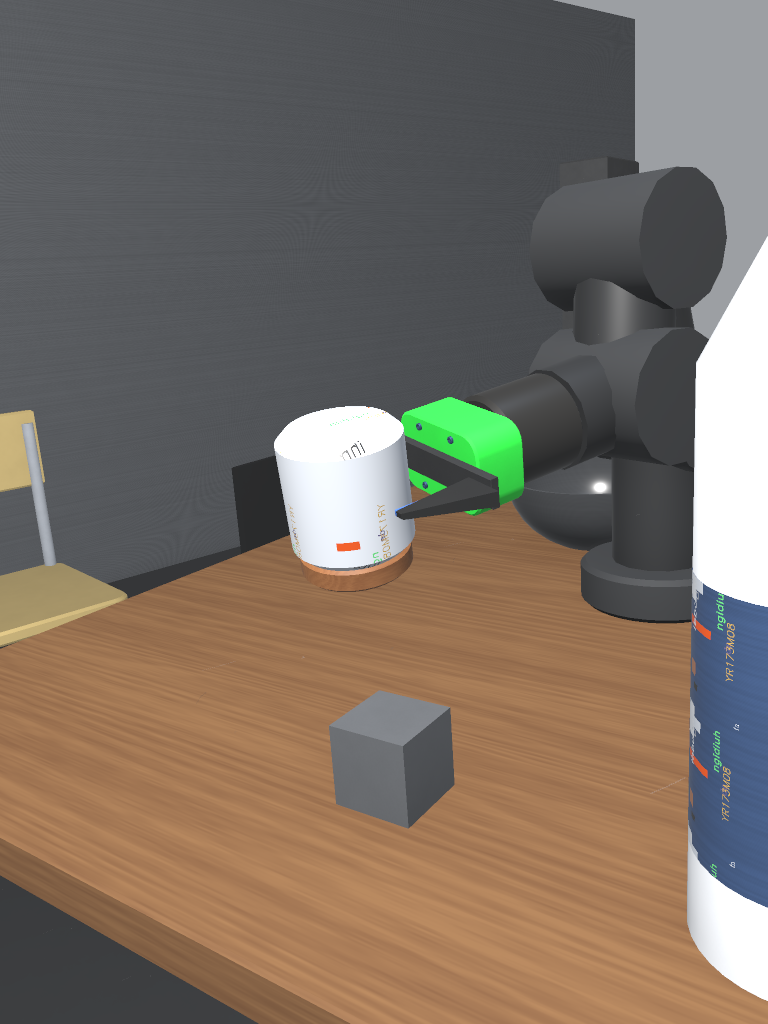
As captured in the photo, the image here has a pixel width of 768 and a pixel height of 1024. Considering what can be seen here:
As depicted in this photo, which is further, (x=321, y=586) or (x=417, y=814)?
(x=321, y=586)

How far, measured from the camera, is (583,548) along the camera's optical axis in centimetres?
87.2

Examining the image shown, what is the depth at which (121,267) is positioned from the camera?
344.9cm

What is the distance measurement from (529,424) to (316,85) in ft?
12.52

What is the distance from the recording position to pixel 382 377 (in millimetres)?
4401

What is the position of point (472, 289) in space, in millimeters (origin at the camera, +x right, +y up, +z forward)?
(467, 1175, 4727)

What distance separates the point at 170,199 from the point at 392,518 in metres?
3.37

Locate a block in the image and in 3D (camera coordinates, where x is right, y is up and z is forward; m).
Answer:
(392,757), at (0.004, -0.123, 0.448)

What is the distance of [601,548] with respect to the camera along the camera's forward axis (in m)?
0.77

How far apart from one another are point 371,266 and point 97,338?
55.96 inches

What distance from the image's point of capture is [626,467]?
2.289ft

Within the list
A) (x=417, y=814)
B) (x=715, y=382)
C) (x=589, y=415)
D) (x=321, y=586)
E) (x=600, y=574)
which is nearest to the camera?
(x=715, y=382)

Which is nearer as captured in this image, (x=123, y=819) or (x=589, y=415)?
(x=123, y=819)

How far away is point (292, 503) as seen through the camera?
525mm

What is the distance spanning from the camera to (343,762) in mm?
469

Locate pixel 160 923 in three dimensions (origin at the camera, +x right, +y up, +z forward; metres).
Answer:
(-0.100, -0.185, 0.402)

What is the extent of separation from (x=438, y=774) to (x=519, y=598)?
0.31 m

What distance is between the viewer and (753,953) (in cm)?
33.3
